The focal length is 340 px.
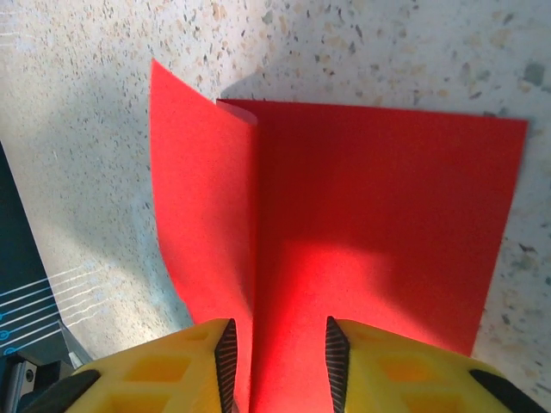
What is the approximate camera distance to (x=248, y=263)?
13.8 centimetres

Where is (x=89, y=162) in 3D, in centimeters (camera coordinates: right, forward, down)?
(-14.4, 25.8, -3.7)

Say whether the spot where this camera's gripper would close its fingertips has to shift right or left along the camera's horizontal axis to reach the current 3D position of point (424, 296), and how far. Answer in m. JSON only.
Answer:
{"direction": "right", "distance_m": 0.038}

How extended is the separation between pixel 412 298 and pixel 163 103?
13.3 cm

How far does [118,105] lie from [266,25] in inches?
4.98

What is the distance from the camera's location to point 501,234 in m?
0.073

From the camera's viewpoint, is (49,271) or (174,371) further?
(49,271)

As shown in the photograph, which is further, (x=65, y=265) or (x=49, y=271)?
(x=49, y=271)

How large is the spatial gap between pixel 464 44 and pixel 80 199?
326mm

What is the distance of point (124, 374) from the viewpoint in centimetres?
6.3

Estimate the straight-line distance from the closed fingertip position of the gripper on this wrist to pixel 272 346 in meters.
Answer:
0.054

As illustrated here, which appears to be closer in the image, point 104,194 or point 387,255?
point 387,255

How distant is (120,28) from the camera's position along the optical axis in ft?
0.546

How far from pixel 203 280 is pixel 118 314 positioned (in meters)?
0.201

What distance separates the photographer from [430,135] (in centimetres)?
7.7

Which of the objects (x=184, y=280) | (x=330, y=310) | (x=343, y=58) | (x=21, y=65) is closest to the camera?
(x=343, y=58)

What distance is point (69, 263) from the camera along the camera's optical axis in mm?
430

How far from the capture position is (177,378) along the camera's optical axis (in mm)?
70

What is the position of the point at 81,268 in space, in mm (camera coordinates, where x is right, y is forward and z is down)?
(-227, 388, 68)

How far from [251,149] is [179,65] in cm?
5.5

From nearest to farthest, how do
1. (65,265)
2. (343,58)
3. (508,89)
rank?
(508,89) < (343,58) < (65,265)

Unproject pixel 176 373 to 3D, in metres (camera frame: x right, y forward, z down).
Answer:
(-0.021, 0.071, 0.035)

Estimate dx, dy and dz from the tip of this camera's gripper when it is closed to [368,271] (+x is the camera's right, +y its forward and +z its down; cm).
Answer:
(2.6, 0.5, -1.7)

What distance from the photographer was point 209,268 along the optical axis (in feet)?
0.539

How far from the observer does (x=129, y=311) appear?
0.969 feet

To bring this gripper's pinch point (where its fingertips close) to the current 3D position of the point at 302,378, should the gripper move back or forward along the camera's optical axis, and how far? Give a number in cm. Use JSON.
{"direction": "forward", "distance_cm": 4.2}

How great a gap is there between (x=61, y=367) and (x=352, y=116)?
19.7cm
